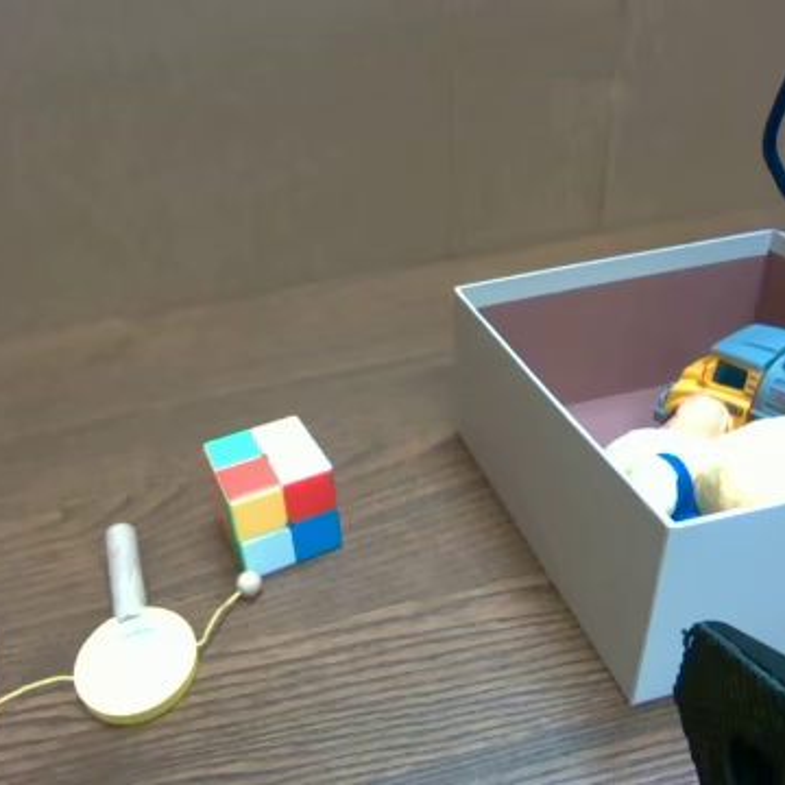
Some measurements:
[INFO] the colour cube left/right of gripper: left
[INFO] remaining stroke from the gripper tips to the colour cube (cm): 20.6
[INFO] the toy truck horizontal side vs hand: right
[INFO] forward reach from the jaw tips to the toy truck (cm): 22.5
